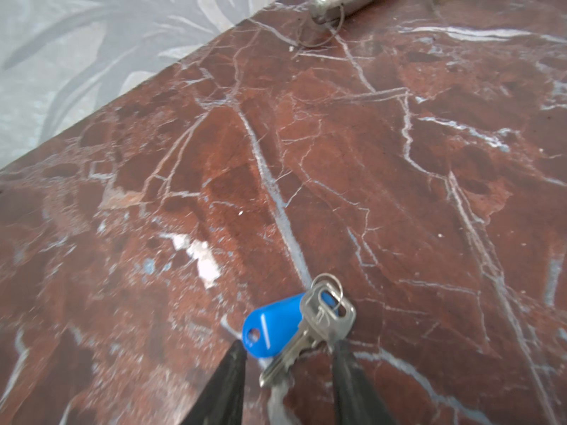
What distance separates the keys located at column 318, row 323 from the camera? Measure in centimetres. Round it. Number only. 11
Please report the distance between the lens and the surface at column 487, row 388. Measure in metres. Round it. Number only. 0.10
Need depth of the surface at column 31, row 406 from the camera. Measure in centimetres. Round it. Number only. 12
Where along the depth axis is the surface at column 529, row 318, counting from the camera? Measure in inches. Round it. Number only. 4
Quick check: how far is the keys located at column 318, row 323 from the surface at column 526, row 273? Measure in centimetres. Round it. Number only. 10
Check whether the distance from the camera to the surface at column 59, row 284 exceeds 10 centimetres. Yes.
